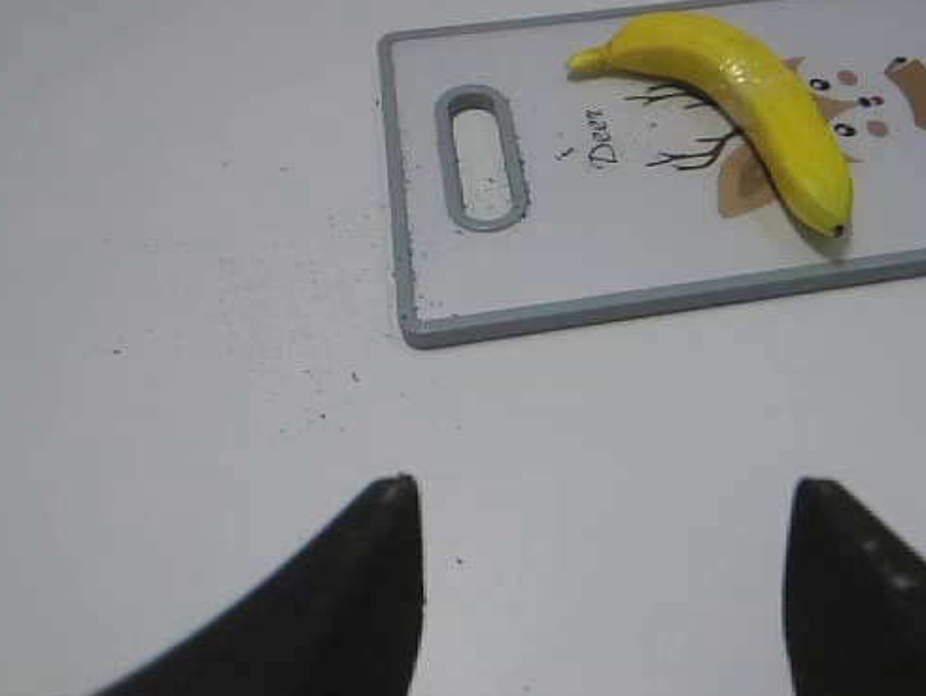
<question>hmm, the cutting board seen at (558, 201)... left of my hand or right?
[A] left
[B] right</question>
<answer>A</answer>
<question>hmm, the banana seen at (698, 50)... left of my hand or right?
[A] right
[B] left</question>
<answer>A</answer>
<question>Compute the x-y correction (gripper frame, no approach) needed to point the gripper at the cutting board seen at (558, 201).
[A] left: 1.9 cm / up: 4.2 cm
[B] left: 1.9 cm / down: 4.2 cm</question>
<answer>B</answer>
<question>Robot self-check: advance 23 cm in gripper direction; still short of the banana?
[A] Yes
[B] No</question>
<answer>A</answer>
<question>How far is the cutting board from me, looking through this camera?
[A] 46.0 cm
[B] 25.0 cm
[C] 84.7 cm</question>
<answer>A</answer>
